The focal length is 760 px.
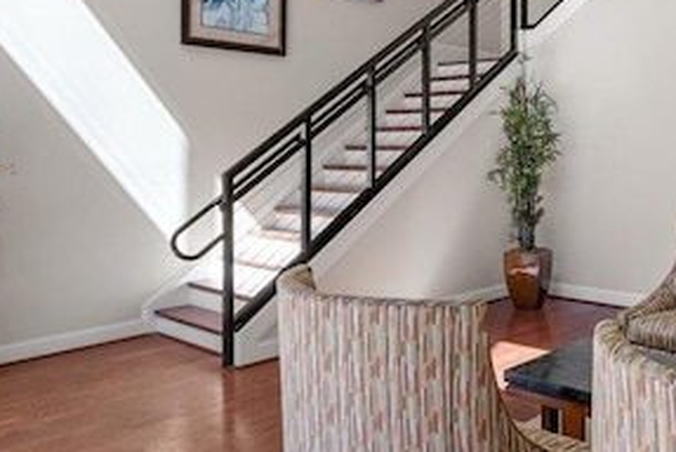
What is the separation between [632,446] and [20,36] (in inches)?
178

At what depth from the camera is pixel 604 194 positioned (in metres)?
5.79

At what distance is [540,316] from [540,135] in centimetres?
138

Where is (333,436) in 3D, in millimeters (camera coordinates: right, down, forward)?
(3, 476, 1842)

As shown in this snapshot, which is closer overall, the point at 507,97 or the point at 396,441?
the point at 396,441

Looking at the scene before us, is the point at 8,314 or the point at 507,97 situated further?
the point at 507,97

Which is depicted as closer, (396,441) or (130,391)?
(396,441)

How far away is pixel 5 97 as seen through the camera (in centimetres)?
476

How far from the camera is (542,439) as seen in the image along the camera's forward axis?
2176 mm

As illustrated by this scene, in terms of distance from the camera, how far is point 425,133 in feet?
17.9

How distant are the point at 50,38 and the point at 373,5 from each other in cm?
283

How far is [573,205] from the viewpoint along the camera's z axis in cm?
602

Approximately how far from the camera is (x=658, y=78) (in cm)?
534

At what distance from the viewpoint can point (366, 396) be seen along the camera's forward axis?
1.75 metres

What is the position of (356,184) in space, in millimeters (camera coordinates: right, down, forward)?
(164, -320, 5764)

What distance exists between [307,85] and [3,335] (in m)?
2.75

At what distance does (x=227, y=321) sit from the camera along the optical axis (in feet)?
15.1

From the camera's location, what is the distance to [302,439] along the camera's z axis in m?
1.93

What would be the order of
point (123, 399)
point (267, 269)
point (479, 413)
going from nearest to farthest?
point (479, 413), point (123, 399), point (267, 269)

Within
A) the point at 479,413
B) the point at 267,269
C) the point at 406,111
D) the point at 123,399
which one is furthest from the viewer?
the point at 406,111

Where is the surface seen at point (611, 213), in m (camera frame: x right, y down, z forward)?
(2.16, -0.09, 5.76)

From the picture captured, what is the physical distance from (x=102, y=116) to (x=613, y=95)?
368 cm

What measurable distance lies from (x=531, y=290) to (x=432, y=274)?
30.3 inches
